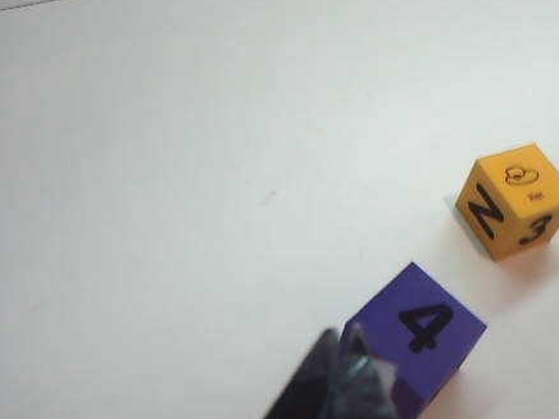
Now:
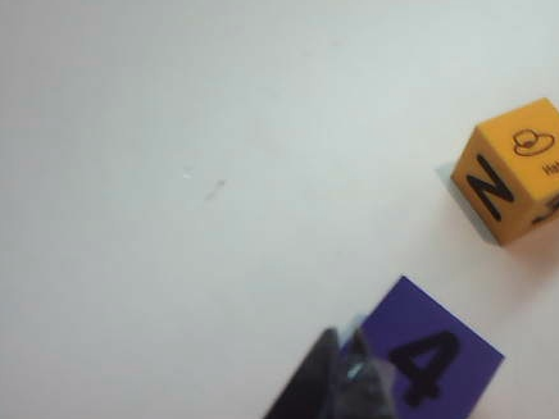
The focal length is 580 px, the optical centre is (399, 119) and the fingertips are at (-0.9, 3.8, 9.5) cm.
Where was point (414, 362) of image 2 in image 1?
[417, 322]
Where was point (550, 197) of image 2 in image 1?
[533, 219]
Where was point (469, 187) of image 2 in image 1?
[470, 212]
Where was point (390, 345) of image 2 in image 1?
[398, 309]
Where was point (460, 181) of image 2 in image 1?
[463, 207]
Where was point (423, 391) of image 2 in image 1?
[423, 343]
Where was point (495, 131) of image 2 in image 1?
[491, 165]
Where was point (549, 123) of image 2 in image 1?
[535, 162]
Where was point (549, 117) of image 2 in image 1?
[535, 157]
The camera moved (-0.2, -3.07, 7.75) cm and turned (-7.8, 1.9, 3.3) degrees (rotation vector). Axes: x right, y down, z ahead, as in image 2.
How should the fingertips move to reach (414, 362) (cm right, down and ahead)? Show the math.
Match in image 1: (417, 322)
Lens distortion: small
Corrected for the turn = (417, 322) rotated by (7.8, -1.9, -3.3) degrees = (406, 236)
Disparity in y = 236 - 362 = -126 px
Pixels from centre = 236 - 119 = 117 px
Depth = (focal length × move down - pixels from centre × move ahead) / disparity = (580 × (-3.07) - 117 × 7.75) / (-126) = (-1780.6 - 906.75) / (-126) = -2687.35 / (-126) = 21.3 cm
Right of the camera = (x - centre x) × depth / focal length = (414 - 399) × 21.3 / 580 = 0.6 cm
Down from the camera = (y - centre y) × depth / focal length = (362 - 119) × 21.3 / 580 = 8.9 cm
From the fingertips = (right, down, depth) - fingertips = (0.6, 8.9, 21.3) - (-0.9, 3.8, 9.5) = (1.5, 5.1, 11.8) cm
If I closed now, would that point be between the fingertips? no
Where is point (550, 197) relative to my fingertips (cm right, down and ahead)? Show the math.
Match in image 1: (533, 219)
Lens distortion: small
Corrected for the turn = (533, 219) rotated by (7.8, -1.9, -3.3) degrees = (514, 132)
Disparity in y = 132 - 197 = -65 px
Pixels from centre = 132 - 119 = 13 px
Depth = (focal length × move down - pixels from centre × move ahead) / disparity = (580 × (-3.07) - 13 × 7.75) / (-65) = (-1780.6 - 100.75) / (-65) = -1881.35 / (-65) = 28.9 cm
Right of the camera = (x - centre x) × depth / focal length = (550 - 399) × 28.9 / 580 = 7.5 cm
Down from the camera = (y - centre y) × depth / focal length = (197 - 119) × 28.9 / 580 = 3.9 cm
From the fingertips = (right, down, depth) - fingertips = (7.5, 3.9, 28.9) - (-0.9, 3.8, 9.5) = (8.4, 0.1, 19.4) cm
If I closed now, would that point be between the fingertips? no
